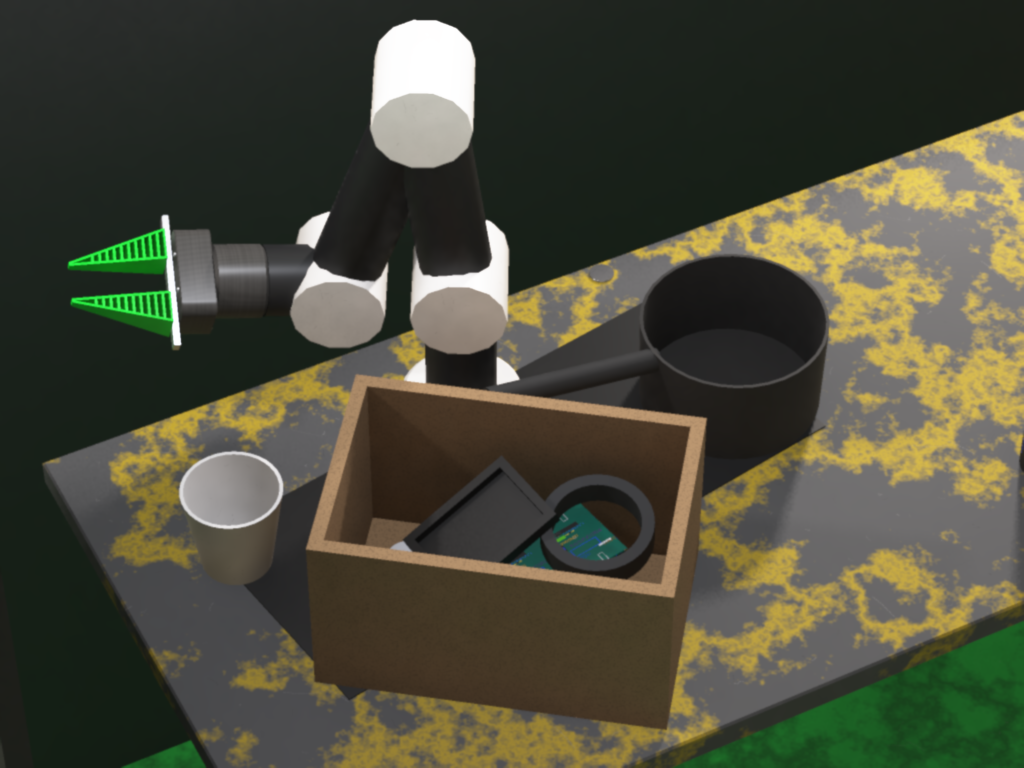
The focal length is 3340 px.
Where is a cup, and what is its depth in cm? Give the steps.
Pixel: (233, 514)
Edges: (218, 453), (260, 577)
Size in pixels = sqrt((260 - 218)^2 + (577 - 453)^2) = 131 px
Actual size ≈ 11.3 cm
Distance = focal length * actual size / size in pixels = 3340 * 11.3 / 131 = 288.1 cm
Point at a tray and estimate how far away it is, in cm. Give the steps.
Pixel: (486, 519)
Edges: (449, 556), (531, 487)
Size in pixels = sqrt((531 - 449)^2 + (556 - 487)^2) = 107 px
Actual size ≈ 9.1 cm
Distance = focal length * actual size / size in pixels = 3340 * 9.1 / 107 = 284.1 cm
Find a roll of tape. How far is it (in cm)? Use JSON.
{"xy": [611, 494], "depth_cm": 282.9}
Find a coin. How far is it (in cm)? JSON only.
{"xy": [601, 273], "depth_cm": 316.8}
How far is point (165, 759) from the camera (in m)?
3.815
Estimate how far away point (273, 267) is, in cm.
294.2
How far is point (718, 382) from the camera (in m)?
3.063
